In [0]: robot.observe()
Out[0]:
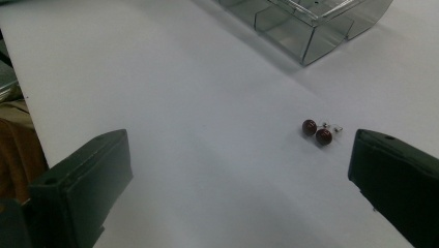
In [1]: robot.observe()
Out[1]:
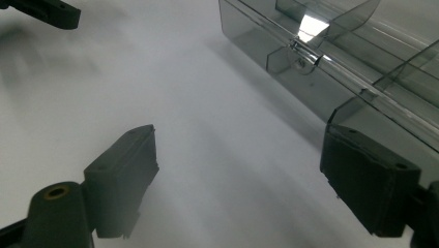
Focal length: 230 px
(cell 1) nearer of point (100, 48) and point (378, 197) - Point (378, 197).
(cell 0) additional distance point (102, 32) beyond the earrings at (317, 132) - 7.9 centimeters.
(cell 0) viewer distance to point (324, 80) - 19.4 centimeters.
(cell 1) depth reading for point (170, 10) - 24.6 centimeters.
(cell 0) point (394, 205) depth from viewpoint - 7.1 centimeters.
